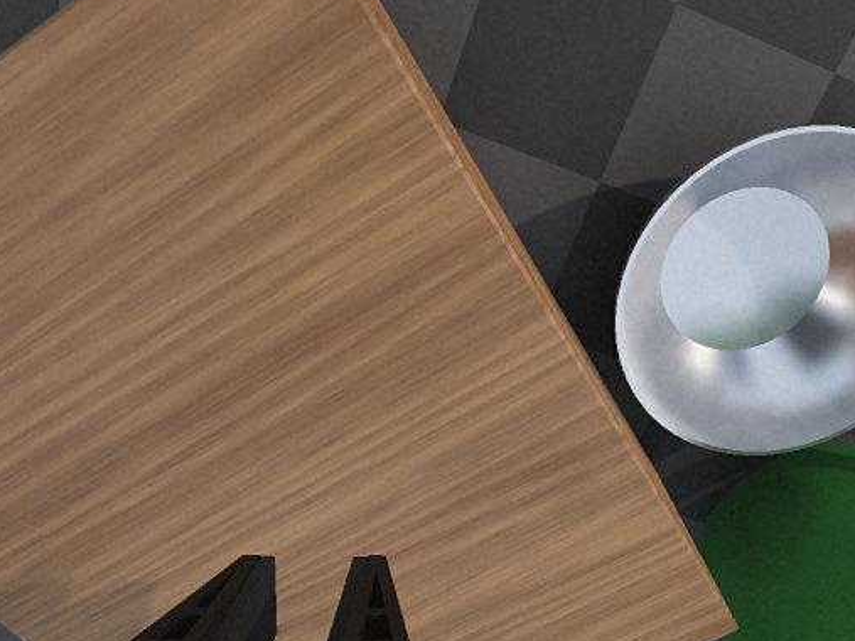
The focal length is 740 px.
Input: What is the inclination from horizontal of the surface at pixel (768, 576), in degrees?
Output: About 87°.
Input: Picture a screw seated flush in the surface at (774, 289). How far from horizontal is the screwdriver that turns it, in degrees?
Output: About 90°.
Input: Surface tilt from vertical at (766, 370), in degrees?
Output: About 46°.
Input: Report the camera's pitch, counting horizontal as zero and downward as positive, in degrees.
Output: About 68°.
